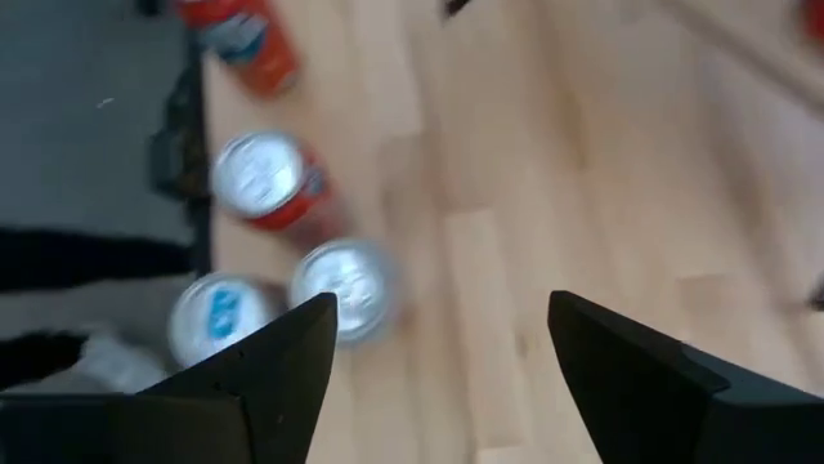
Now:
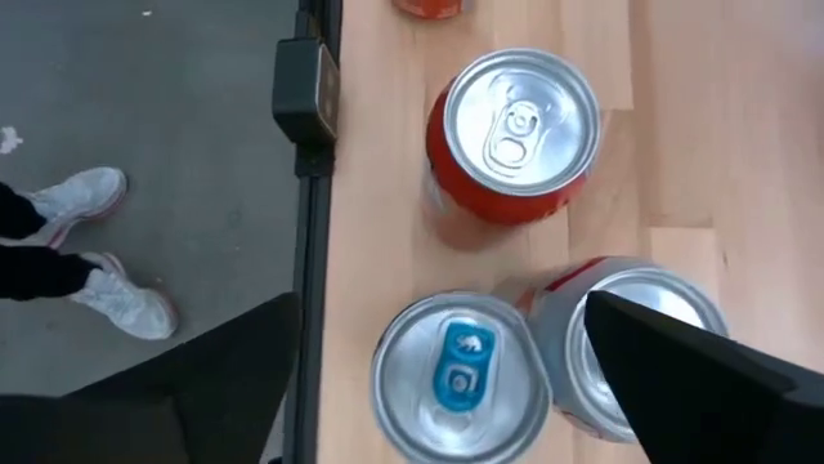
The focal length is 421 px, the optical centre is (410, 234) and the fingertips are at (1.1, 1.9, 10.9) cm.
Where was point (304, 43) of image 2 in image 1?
[164, 141]
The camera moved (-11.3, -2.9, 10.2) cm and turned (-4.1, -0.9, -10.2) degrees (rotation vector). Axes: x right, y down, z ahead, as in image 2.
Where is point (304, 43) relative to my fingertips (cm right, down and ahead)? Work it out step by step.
Match in image 1: (164, 141)
Lens distortion: small
With the camera's turn undone = (164, 141) rotated by (4.1, 0.9, 10.2) degrees = (191, 67)
Shift in x = 191 - 304 = -113 px
Pixels from centre = 191 - 410 = -219 px
Depth = (focal length * move right - pixels from centre * move ahead) / shift = (421 * (-11.3) - (-219) * 10.2) / (-113) = (-4757.3 - (-2233.8)) / (-113) = -2523.5 / (-113) = 22.3 cm
Right of the camera = (x - centre x) * depth / focal length = (304 - 410) * 22.3 / 421 = -5.6 cm
Down from the camera = (y - centre y) * depth / focal length = (43 - 234) * 22.3 / 421 = -10.1 cm
Offset = (right, down, depth) - fingertips = (-5.6, -10.1, 22.3) - (1.1, 1.9, 10.9) = (-6.7, -12.0, 11.4) cm
Between the fingers? no
